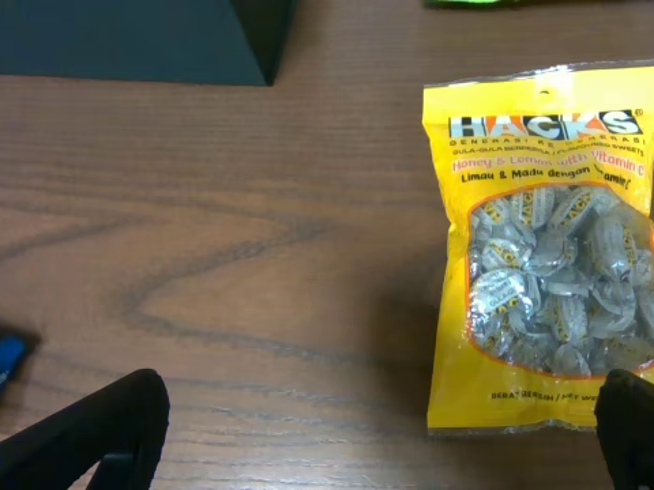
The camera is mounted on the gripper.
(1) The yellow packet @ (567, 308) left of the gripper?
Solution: no
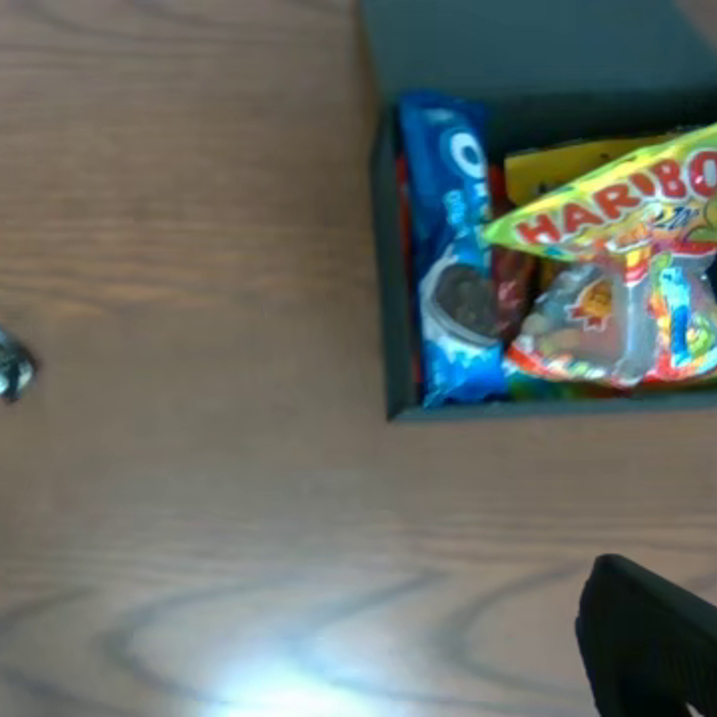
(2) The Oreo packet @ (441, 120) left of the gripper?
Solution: no
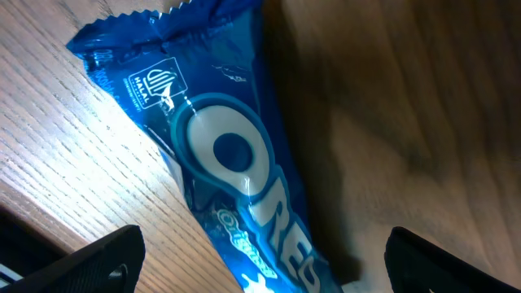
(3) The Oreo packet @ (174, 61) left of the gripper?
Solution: yes
